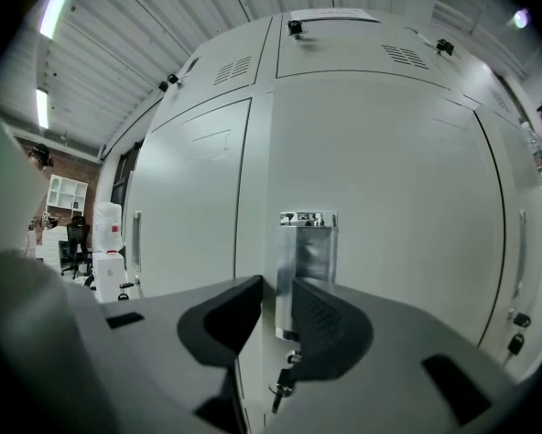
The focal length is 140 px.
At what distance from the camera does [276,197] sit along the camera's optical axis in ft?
0.385

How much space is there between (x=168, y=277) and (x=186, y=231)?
7.9 centimetres

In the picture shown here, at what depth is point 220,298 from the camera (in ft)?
0.204

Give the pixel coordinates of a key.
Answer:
[282,385]

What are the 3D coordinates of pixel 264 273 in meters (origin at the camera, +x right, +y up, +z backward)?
(-0.006, -0.049, -0.115)

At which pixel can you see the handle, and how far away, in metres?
(307, 249), 0.101 metres

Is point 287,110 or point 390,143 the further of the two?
point 287,110

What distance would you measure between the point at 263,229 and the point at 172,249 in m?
0.130

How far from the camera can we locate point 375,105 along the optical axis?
3.63 inches

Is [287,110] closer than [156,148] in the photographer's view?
Yes

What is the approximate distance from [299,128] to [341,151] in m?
0.046

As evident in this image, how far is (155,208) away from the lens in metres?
0.179

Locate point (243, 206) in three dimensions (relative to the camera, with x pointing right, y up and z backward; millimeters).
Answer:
(-26, 10, -127)

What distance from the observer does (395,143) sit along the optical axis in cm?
8.6

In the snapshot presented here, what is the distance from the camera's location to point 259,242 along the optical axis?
119 millimetres

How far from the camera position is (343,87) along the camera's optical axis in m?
0.104

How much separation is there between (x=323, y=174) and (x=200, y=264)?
151 millimetres

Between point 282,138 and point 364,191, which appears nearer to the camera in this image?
point 364,191

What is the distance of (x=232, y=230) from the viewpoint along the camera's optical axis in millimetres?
129
